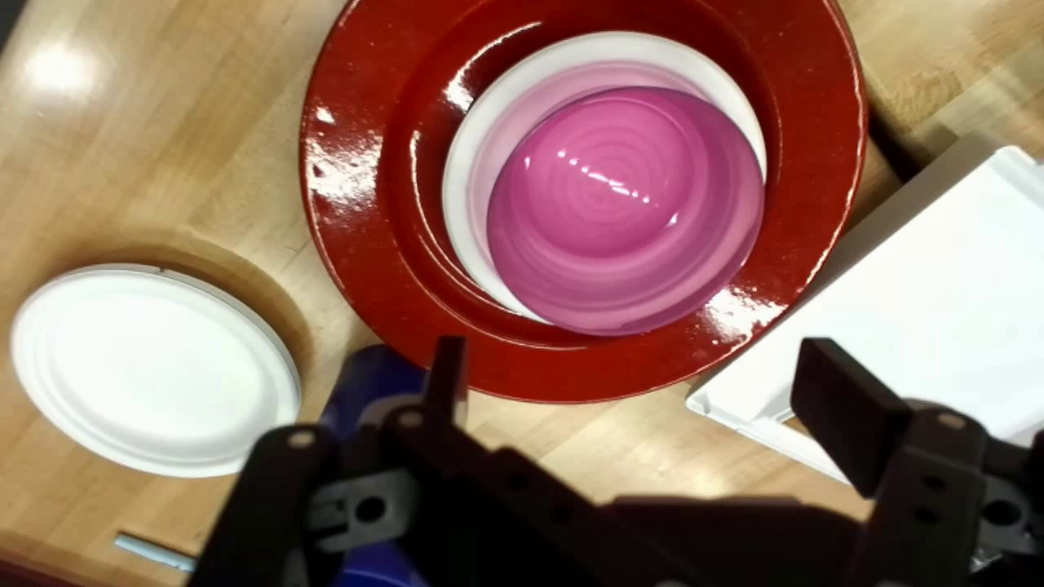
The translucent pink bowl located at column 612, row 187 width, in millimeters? Just about 118 millimeters.
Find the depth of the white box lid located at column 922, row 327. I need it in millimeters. Somewhere near 343 millimeters.
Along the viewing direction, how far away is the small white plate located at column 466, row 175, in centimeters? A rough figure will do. 28 centimeters from the camera.
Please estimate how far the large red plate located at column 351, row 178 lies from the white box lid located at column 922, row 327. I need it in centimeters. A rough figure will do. Roughly 32 centimeters in a straight line.
